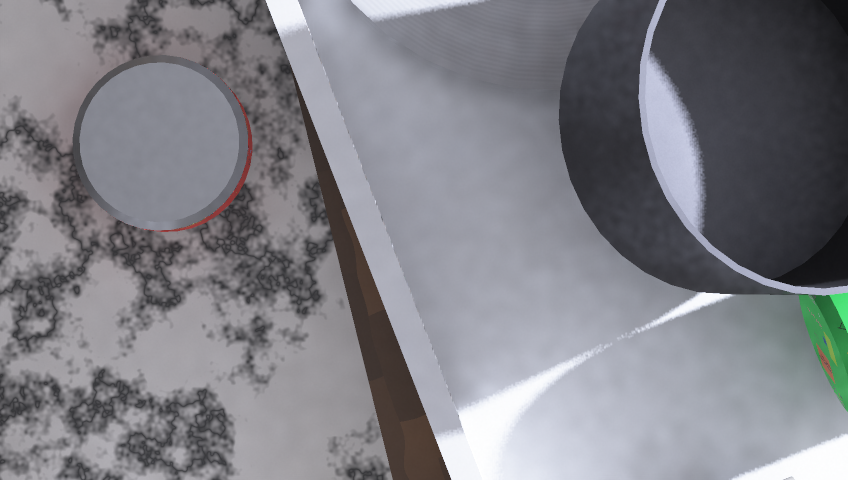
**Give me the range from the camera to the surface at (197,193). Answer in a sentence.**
From where the picture was taken, the surface at (197,193) is about 1.056 m away.

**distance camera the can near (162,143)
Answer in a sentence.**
From where the picture was taken, the can near (162,143) is about 1.056 m away.

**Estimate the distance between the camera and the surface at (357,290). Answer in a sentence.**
The camera depth at the surface at (357,290) is 1.089 m.

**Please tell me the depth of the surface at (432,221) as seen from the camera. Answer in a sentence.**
The camera sees the surface at (432,221) at a depth of 1.087 m.

